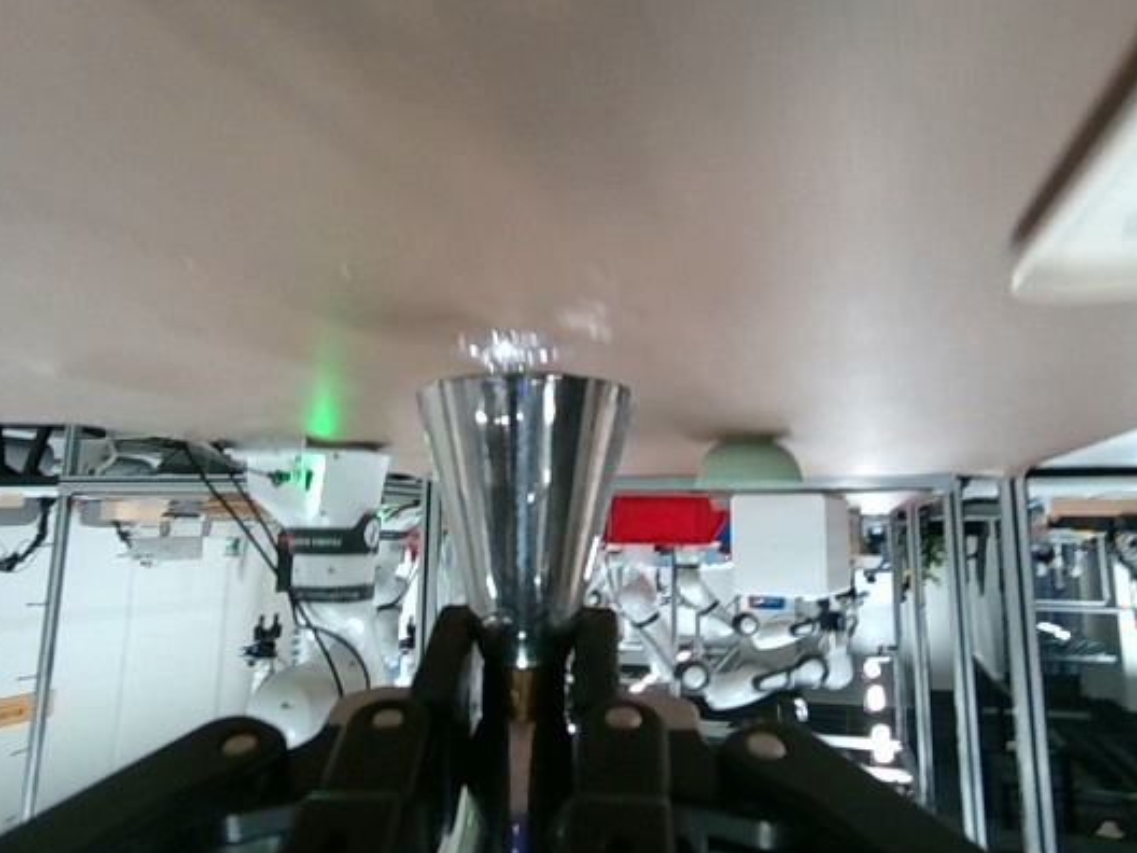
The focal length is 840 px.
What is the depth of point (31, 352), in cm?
54.3
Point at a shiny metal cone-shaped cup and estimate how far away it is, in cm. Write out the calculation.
Location: (524, 446)
Edge pixels: (523, 373), (536, 664)
Size in the image = sqrt((536 - 523)^2 + (664 - 373)^2) = 291 px
Real size: about 4.9 cm
Depth = focal length * real size / size in the image = 840 * 4.9 / 291 = 14.1 cm
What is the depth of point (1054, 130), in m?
0.235
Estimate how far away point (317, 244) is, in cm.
33.5
